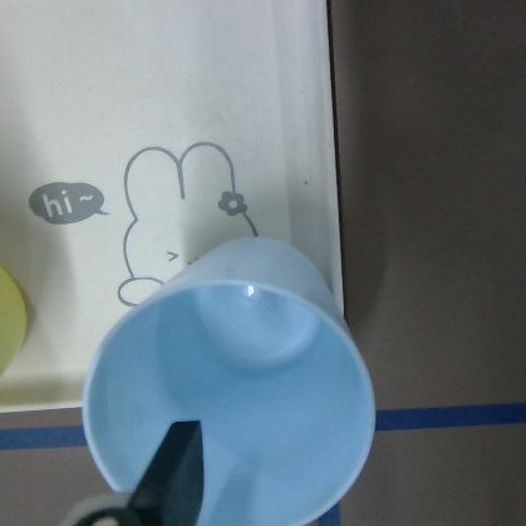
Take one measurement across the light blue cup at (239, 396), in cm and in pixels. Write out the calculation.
Actual size ~ 7.6 cm
Endpoints: (98, 467), (352, 340)
Size in the image = sqrt((352 - 98)**2 + (467 - 340)**2) = 284 px
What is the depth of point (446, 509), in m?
0.263
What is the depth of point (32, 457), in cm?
25.0
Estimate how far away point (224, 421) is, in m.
0.203
